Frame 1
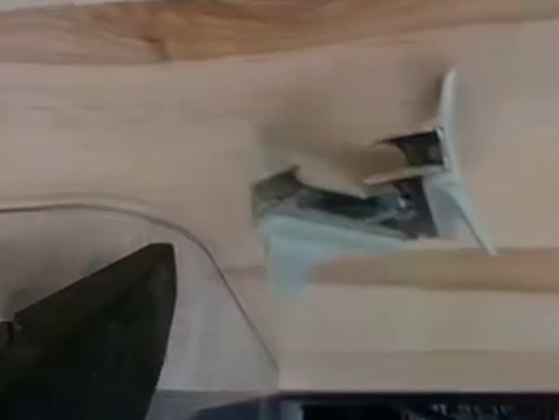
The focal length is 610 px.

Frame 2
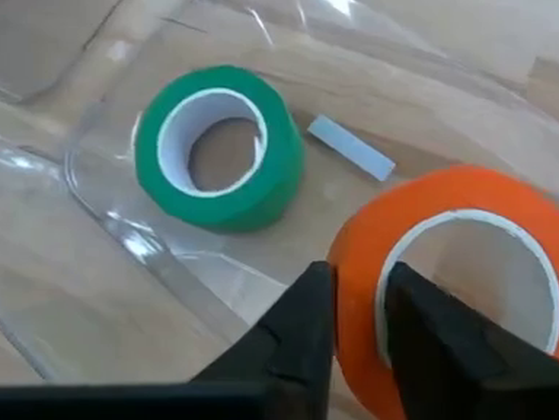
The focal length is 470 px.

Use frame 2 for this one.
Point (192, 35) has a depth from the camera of 22.2cm.
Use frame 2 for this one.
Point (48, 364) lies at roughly 20.5cm from the camera.
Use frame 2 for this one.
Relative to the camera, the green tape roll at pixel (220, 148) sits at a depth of 20.7cm.
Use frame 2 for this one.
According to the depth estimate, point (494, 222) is 10.3cm from the camera.
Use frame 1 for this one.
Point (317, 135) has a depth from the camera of 13.7cm.
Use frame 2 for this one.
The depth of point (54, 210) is 22.0cm.
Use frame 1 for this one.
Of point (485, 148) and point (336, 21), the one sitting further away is point (485, 148).
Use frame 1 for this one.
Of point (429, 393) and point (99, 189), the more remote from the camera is point (429, 393).
